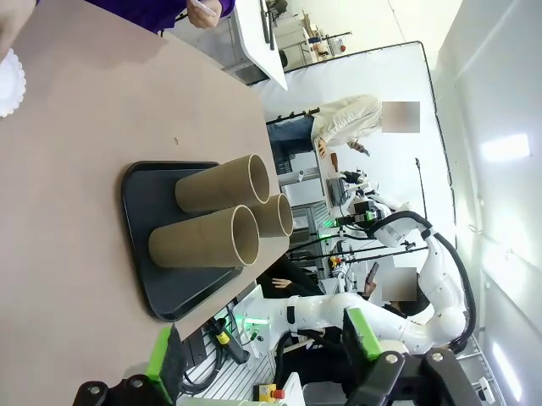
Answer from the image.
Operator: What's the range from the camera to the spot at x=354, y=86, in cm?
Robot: Its depth is about 310.4 cm.
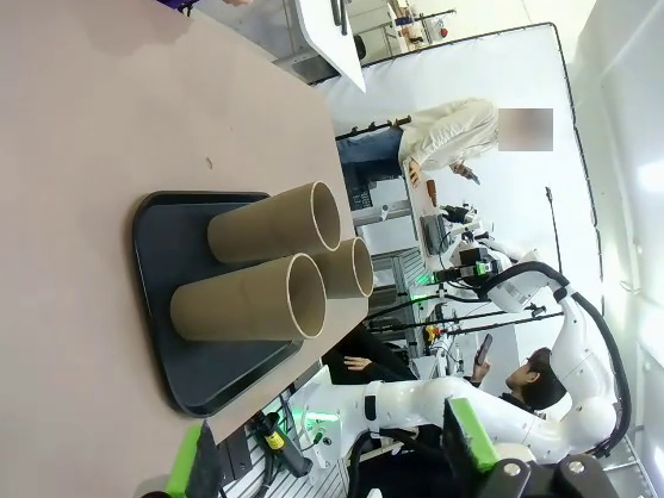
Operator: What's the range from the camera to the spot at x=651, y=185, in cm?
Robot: Its depth is about 263.1 cm.
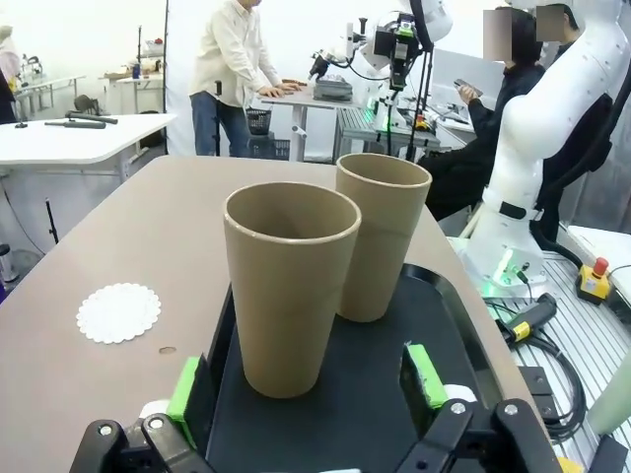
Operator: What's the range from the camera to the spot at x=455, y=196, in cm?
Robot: Its depth is about 150.8 cm.
